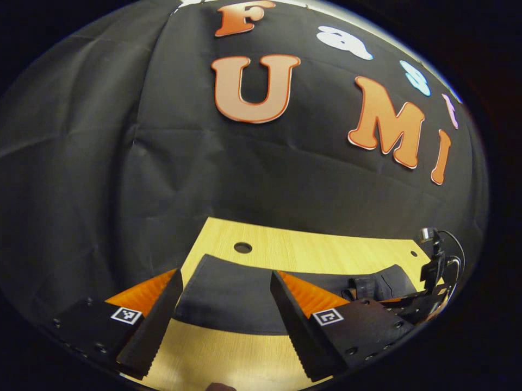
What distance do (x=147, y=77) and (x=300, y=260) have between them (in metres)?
0.963

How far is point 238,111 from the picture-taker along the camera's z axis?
560 mm

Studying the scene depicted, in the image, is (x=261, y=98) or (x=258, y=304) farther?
(x=261, y=98)

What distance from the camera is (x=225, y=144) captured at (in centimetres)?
61.1

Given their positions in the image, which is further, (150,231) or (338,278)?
(150,231)

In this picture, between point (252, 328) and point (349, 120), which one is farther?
point (349, 120)

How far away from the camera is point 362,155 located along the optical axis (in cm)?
57.0

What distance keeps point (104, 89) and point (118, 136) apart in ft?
0.733

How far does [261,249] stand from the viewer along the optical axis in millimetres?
552

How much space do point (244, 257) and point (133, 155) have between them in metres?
0.592

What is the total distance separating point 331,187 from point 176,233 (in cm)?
67.3

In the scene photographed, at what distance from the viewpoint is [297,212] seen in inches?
27.33

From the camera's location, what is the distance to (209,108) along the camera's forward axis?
56.2 centimetres

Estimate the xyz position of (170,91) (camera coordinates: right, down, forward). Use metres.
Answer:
(-0.320, -0.458, 0.484)

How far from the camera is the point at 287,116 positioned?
1.802 feet

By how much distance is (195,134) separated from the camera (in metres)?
0.588

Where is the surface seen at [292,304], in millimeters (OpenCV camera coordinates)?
(25, 81, 94)
